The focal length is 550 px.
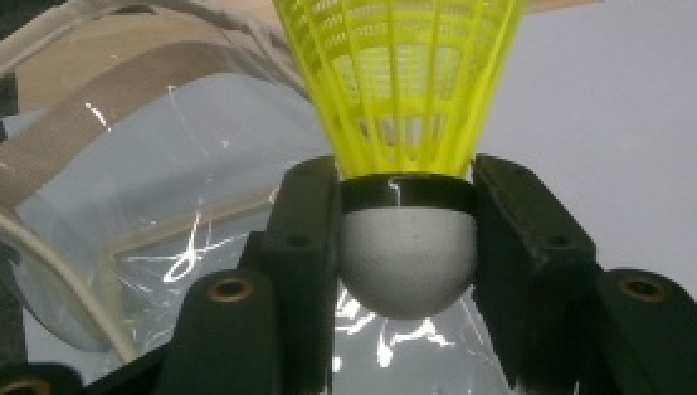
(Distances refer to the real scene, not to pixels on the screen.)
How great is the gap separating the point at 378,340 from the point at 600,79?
29.4 cm

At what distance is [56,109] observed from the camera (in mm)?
256

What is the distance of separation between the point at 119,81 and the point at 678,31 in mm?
481

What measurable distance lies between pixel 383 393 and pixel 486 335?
0.073 metres

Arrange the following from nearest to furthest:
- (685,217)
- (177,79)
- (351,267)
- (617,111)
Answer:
(351,267)
(177,79)
(685,217)
(617,111)

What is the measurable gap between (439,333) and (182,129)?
22.0 centimetres

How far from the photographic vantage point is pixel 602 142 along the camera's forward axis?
1.383ft

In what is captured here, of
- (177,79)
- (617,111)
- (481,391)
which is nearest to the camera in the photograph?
(177,79)

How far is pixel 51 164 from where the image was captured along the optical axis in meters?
0.251

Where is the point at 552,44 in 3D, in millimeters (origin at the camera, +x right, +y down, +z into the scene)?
(176, -133, 463)

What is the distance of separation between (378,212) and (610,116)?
40.4 centimetres

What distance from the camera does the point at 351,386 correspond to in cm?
31.6

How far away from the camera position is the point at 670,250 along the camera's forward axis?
1.262 ft

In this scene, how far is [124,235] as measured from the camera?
13.45 inches

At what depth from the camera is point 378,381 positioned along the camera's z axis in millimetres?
318

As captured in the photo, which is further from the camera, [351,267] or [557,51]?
[557,51]

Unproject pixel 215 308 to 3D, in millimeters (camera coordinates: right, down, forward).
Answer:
(-16, 14, 68)

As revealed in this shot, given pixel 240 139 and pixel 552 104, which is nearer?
pixel 240 139

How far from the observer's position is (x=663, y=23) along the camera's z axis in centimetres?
49.2

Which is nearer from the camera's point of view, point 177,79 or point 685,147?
point 177,79

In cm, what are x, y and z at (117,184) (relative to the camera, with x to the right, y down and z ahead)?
(-15.1, -0.8, 35.7)

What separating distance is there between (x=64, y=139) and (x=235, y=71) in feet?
0.285

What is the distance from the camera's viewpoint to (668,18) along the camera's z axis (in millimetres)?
496
